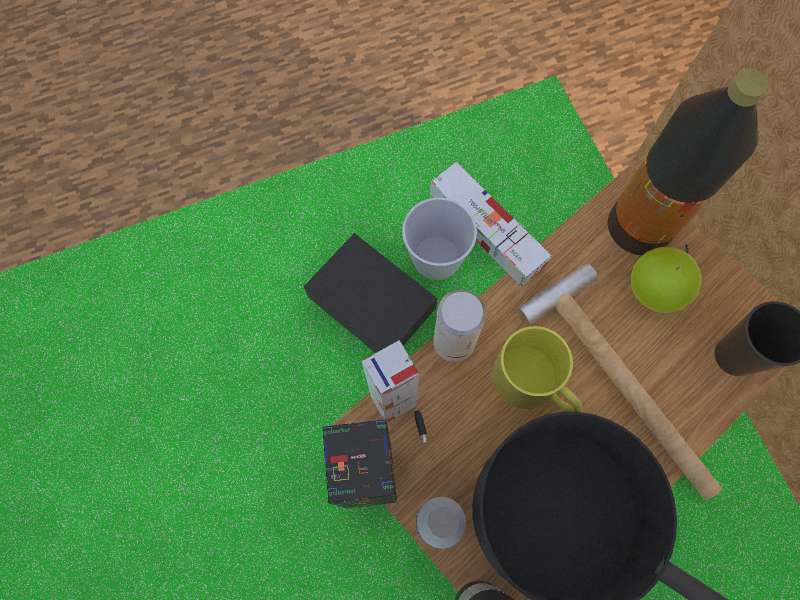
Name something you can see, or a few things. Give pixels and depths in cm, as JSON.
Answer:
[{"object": "box", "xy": [359, 464], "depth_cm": 62.2}, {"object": "can", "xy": [458, 325], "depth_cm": 73.3}]

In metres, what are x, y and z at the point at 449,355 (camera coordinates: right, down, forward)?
(0.060, 0.068, 0.824)

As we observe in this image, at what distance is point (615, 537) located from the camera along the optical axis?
2.578 feet

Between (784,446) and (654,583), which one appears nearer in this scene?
(654,583)

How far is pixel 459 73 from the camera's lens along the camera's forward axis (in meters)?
1.860

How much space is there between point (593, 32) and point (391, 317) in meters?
1.427

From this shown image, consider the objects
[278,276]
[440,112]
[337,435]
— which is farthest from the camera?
[440,112]

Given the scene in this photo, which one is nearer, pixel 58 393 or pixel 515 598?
pixel 515 598

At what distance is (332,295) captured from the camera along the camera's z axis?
0.843 m

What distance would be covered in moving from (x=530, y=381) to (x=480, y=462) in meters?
0.118

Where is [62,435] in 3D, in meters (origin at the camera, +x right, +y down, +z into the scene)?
(-0.415, 0.167, 0.834)

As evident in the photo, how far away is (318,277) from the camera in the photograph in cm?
85.1

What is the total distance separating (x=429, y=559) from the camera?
0.785 m

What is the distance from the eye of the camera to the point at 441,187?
892 millimetres

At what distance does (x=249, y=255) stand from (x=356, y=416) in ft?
0.857

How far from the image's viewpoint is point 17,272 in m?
0.902

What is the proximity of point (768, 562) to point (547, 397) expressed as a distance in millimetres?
320

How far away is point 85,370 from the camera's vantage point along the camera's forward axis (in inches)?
33.83
